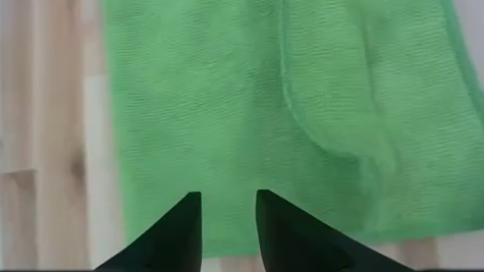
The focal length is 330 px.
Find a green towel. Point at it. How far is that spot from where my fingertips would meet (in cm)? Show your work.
Where the fingertips would meet: at (227, 205), depth ~ 11.0 cm
Green towel: at (297, 90), depth ~ 18.2 cm
Forward = object depth - fingertip depth = 18.2 - 11.0 = 7.2 cm
Right of the fingertips ~ 4.5 cm
Down from the fingertips ~ -5.1 cm
Total distance = sqrt(forward**2 + right**2 + down**2) = sqrt(7.2**2 + 4.5**2 + (-5.1)**2) = 9.9 cm
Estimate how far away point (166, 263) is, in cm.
6.0
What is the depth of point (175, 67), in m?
0.208
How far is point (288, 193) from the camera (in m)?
0.177
